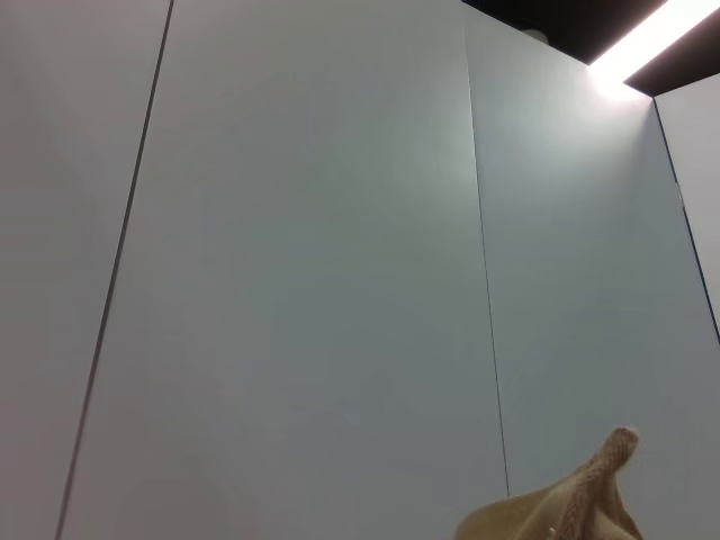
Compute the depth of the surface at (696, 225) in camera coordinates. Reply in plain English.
1045 millimeters or so.

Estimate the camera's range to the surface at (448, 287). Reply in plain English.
713 millimeters from the camera.

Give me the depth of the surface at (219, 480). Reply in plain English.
Its depth is about 496 millimeters.

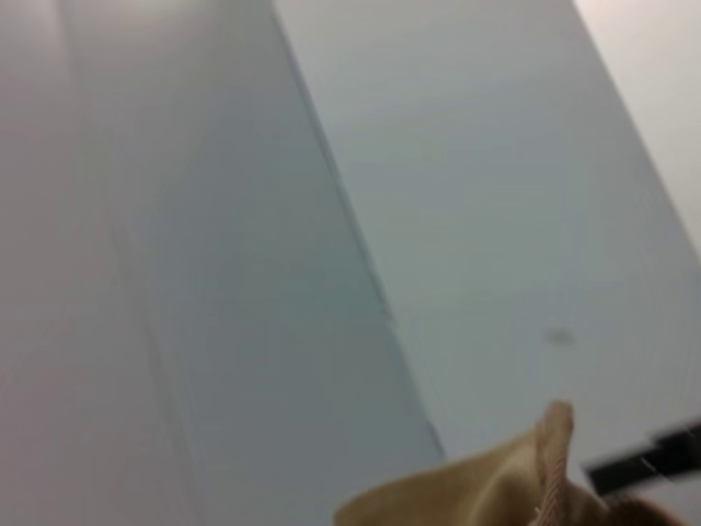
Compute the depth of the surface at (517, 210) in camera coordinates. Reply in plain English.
765 millimeters or so.

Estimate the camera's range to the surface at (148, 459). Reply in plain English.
506 millimeters from the camera.

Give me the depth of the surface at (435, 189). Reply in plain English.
Its depth is about 780 millimeters.

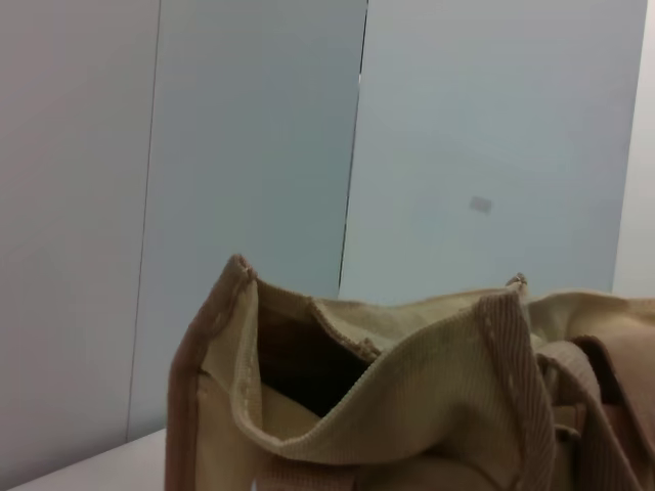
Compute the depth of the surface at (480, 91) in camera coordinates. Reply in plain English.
783 millimeters or so.

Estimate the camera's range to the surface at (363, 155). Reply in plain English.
833 millimeters from the camera.

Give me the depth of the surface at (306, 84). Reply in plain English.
Its depth is about 767 millimeters.

